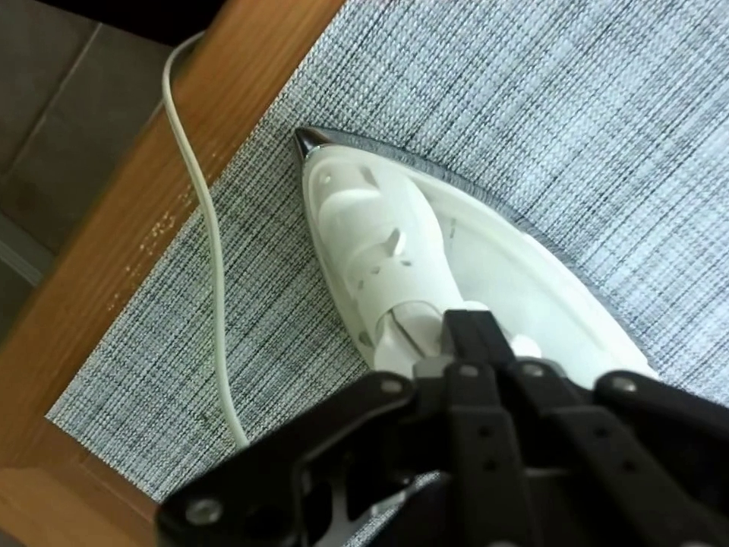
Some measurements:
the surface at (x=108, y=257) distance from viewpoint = 13 inches
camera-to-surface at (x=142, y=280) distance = 13 inches
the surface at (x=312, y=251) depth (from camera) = 12 inches
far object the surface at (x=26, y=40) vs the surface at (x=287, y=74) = the surface at (x=26, y=40)
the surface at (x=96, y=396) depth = 14 inches
